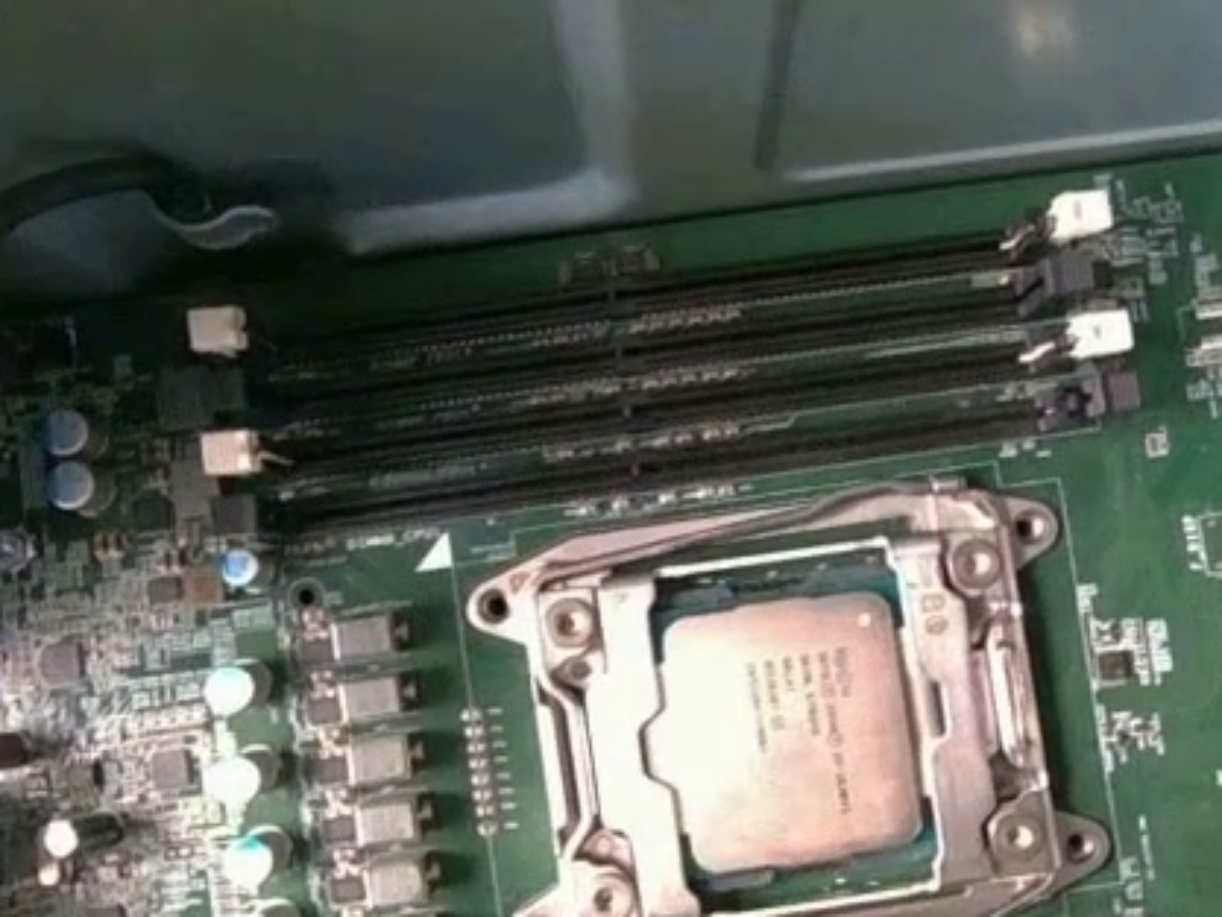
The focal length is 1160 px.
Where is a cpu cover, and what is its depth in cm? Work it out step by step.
Location: (986, 713)
Edges: (544, 767), (1033, 693)
Size in pixels = sqrt((1033 - 544)**2 + (767 - 693)**2) = 495 px
Physical size ~ 8.3 cm
Distance from the camera = focal length * physical size / size in pixels = 1160 * 8.3 / 495 = 19.5 cm
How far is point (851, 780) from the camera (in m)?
0.19
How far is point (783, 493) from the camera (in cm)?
20.3
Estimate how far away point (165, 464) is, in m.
0.20
